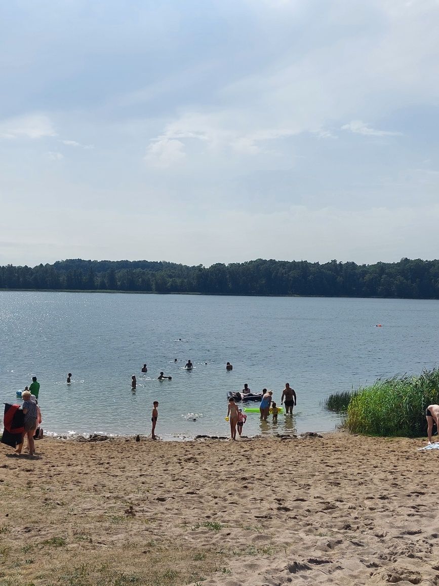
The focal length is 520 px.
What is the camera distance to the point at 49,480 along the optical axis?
34.3 ft

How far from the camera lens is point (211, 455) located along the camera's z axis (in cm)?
1359

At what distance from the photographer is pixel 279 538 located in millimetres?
7230

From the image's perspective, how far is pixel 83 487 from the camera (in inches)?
391

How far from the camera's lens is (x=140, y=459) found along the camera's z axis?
13336mm

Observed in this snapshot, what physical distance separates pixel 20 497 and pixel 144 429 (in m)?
12.4

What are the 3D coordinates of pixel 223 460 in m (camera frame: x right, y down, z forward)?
(0.09, 4.10, 12.86)

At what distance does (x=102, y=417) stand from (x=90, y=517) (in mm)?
15468

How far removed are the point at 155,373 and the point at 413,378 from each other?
19717 mm

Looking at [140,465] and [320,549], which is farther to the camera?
[140,465]

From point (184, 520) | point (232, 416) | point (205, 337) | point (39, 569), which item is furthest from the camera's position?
point (205, 337)

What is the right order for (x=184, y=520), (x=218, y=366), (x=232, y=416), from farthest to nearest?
(x=218, y=366) → (x=232, y=416) → (x=184, y=520)

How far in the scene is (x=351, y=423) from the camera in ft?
64.6

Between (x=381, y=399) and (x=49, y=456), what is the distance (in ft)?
38.1

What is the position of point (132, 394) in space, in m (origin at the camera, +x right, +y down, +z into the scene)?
(-4.72, 5.53, 28.52)

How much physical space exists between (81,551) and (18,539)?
1039 millimetres

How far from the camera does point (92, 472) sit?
1141cm

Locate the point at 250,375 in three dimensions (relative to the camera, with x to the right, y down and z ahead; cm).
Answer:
(210, 553, 3497)

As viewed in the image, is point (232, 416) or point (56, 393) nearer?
point (232, 416)

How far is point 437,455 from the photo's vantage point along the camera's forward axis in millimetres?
12898

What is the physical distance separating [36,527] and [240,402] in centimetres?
1953

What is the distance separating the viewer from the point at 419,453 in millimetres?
13352

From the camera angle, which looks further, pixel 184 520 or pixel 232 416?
pixel 232 416
